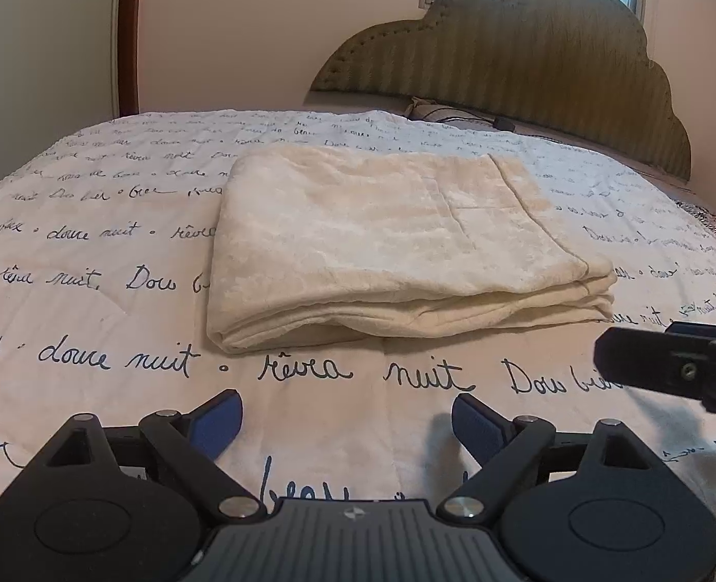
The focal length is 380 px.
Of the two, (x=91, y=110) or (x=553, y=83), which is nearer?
(x=91, y=110)

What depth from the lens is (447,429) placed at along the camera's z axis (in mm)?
158

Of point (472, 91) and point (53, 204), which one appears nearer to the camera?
point (53, 204)

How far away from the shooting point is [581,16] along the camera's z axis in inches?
45.35

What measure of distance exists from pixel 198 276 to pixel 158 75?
1550 mm

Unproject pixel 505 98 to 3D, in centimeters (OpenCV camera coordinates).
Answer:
(62.4, -82.0, 140.0)

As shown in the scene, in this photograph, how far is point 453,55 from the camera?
4.229 feet

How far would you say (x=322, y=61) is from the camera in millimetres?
1318

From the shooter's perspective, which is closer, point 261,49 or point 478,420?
point 478,420

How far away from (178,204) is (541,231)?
0.30 meters

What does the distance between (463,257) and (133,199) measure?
0.29 metres

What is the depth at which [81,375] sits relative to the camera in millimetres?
150

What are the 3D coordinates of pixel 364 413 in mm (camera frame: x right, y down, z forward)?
(3, 53, 161)

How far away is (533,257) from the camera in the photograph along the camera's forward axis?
0.756 ft

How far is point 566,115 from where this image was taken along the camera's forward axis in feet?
4.73

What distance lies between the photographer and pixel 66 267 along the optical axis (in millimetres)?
216

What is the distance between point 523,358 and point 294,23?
152.0cm
